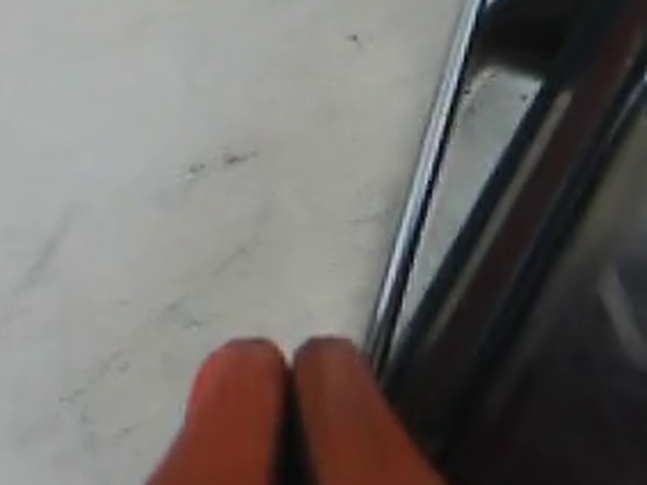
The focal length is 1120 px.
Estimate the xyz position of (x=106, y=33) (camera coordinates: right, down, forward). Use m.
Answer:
(-0.039, -0.037, 0.197)

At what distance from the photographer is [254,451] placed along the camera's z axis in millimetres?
93

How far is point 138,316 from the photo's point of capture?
20.1cm

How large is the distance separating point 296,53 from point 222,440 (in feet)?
0.389

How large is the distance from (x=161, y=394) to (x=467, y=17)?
87mm

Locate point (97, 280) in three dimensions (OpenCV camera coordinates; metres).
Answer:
(-0.040, 0.007, 0.199)

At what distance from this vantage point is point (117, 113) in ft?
0.649

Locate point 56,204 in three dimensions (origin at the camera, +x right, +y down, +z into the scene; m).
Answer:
(-0.047, -0.007, 0.197)

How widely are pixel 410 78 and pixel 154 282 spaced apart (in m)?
0.059

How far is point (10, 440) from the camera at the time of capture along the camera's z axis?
0.199 meters

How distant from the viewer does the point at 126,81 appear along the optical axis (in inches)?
7.79

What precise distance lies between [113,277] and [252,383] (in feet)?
0.327

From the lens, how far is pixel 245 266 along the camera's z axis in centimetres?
20.3

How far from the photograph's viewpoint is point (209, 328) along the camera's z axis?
0.666ft

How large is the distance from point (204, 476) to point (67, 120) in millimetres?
120

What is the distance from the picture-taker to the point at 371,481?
0.294 feet

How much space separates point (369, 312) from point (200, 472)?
4.66 inches

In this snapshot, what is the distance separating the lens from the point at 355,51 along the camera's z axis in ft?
0.669
